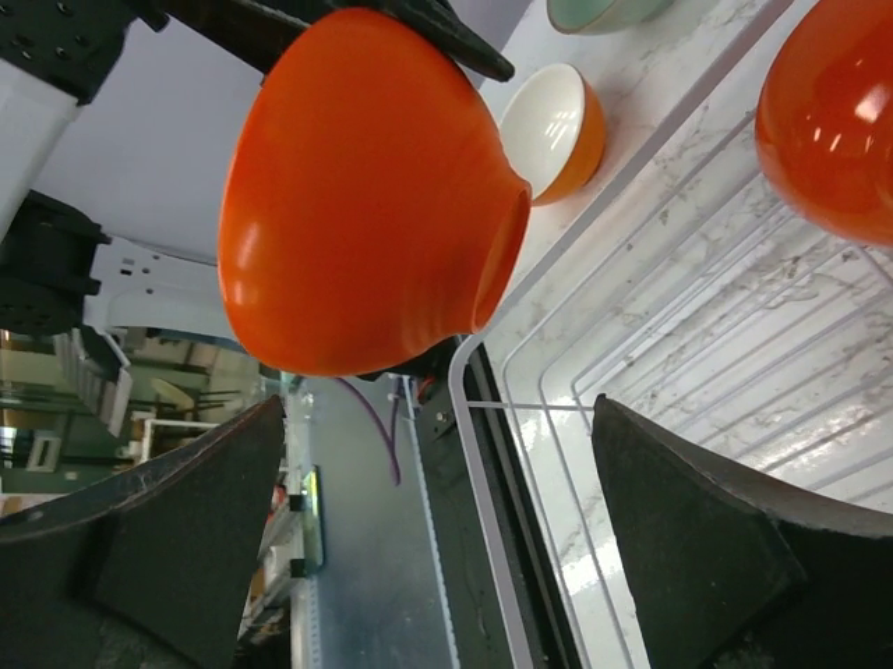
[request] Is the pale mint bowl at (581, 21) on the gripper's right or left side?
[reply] The answer is right.
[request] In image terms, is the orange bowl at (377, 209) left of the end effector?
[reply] yes
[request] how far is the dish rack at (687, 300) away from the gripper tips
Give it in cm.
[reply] The fingertips are 26.5 cm from the dish rack at (687, 300).
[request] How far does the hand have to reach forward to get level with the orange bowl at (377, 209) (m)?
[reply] 0.024 m forward.
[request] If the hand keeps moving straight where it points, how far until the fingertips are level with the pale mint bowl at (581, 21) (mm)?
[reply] Around 387 mm forward.
